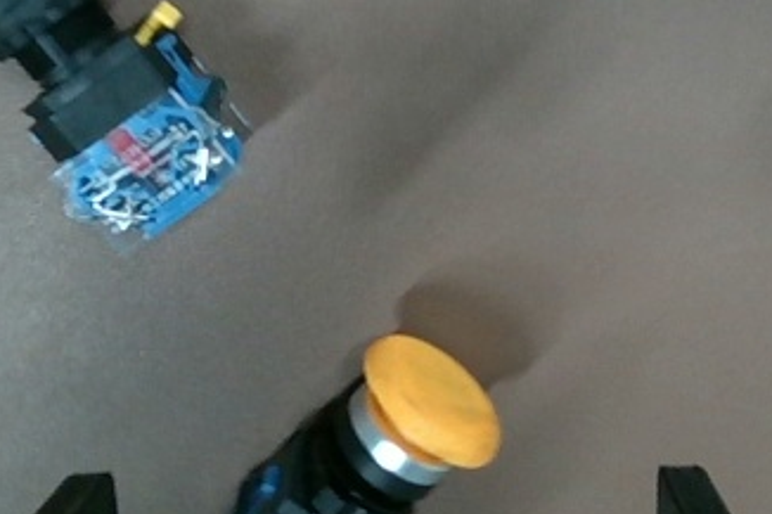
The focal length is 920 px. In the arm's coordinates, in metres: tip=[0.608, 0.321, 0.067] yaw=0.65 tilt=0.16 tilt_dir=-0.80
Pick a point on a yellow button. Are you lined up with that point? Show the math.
Yellow button: at (429, 399)
Where the gripper would land: (394, 357)
Gap right in the picture ~ 0.008 m
Gap up in the picture ~ -0.008 m
Picture right, in the arm's axes = (cos(yaw), sin(yaw)) = (cos(0.65), sin(0.65)) = (0.796, 0.605)
Picture up, in the arm's axes = (-sin(yaw), cos(yaw)) = (-0.605, 0.796)
Move = gap right * picture right + gap up * picture up = 0.008 * (0.796, 0.605) + (-0.008) * (-0.605, 0.796) = (0.011, -0.002) m
New position = tip + move = (0.608, 0.321) + (0.011, -0.002) = (0.619, 0.319) m
Distance to move = sqrt(0.011**2 + (-0.002)**2) = 0.011 m
Lined up (within 0.02 m)? 0.011 < 0.02, so yes
